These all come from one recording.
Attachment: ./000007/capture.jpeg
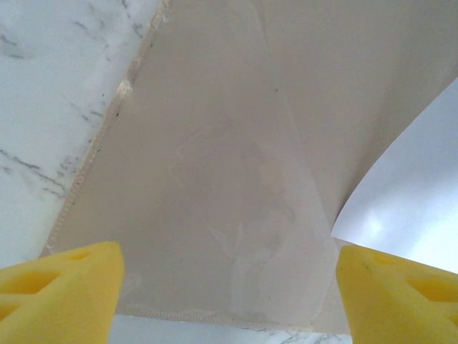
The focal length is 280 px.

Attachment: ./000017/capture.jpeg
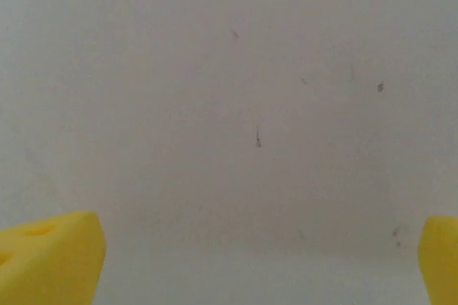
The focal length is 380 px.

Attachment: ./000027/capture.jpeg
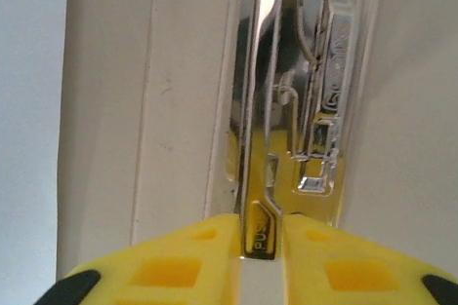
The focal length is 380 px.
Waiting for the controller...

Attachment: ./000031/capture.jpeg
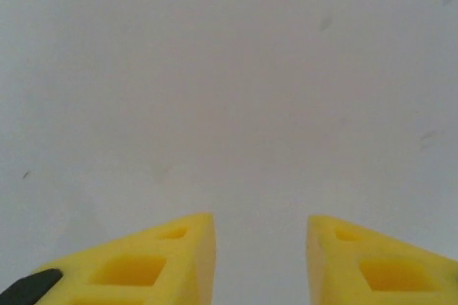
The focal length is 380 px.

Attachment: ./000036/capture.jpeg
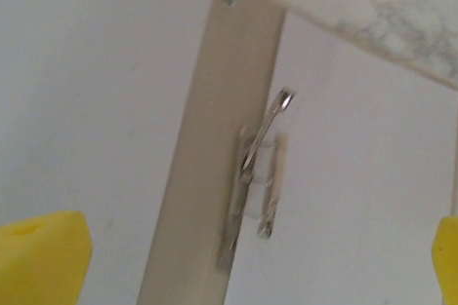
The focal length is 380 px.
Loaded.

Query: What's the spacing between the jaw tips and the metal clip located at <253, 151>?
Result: ~182 millimetres
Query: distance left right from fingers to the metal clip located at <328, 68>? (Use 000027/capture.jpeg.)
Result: right by 16 millimetres
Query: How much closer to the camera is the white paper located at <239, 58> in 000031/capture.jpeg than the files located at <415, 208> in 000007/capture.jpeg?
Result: 146 millimetres
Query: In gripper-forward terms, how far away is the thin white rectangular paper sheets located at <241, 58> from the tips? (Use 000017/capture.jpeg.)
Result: ~34 millimetres
